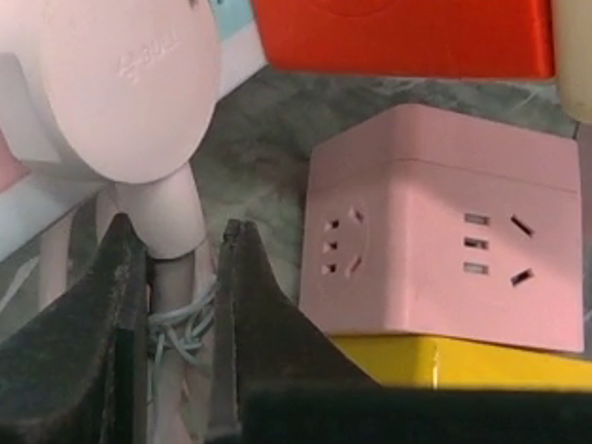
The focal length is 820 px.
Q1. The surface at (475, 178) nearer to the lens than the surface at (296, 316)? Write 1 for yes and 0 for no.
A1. 0

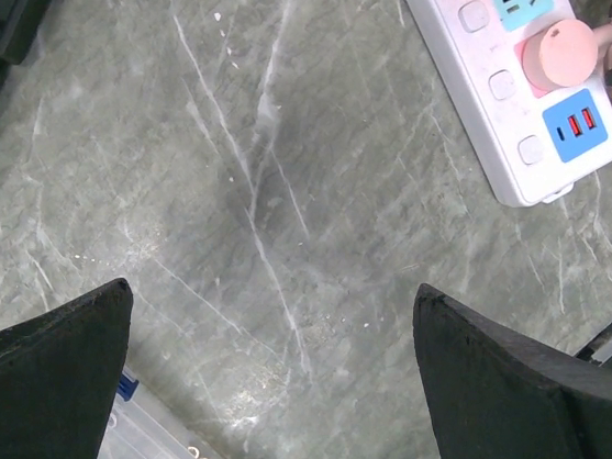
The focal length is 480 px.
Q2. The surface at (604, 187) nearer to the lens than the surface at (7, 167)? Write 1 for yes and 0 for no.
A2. 0

